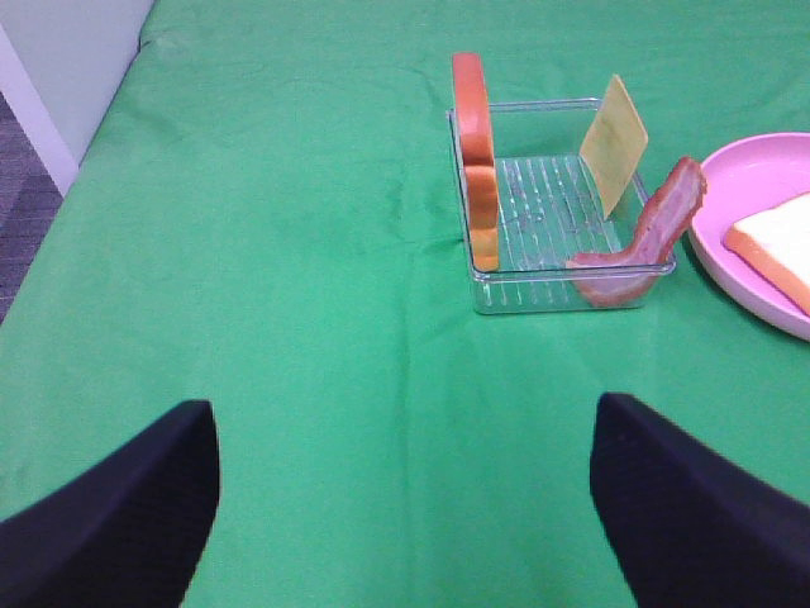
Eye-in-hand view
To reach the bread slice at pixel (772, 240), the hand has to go right.
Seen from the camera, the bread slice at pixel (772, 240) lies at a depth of 0.444m.
